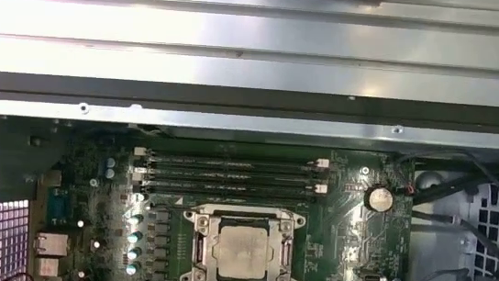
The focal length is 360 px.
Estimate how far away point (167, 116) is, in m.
0.16
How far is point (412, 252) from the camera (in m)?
0.33
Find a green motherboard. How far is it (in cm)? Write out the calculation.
Pixel: (194, 228)
Edges: (71, 261), (409, 231)
Apparent size = sqrt((409 - 71)**2 + (261 - 231)**2) = 339 px
True size ~ 29.4 cm
Depth = focal length * true size / apparent size = 360 * 29.4 / 339 = 31.2 cm
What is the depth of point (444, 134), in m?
0.16
